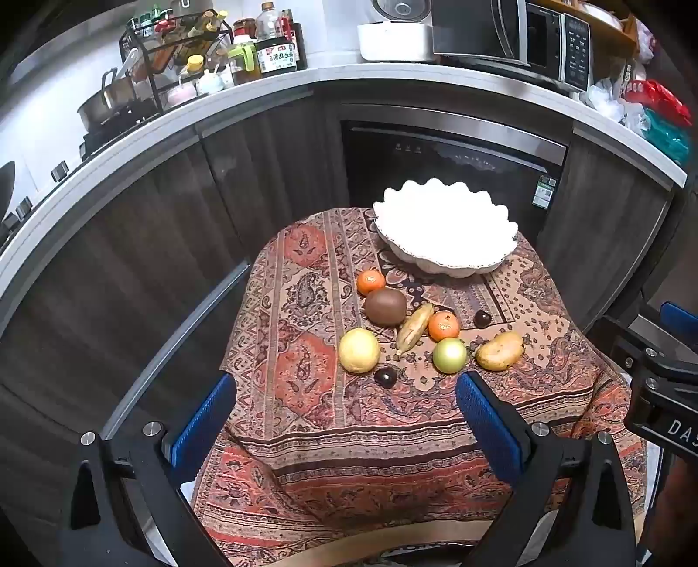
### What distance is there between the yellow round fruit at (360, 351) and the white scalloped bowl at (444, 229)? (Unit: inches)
13.7 inches

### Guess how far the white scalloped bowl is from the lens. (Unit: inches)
20.9 inches

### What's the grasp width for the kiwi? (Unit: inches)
2.4 inches

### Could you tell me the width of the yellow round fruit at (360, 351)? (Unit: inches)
2.1 inches

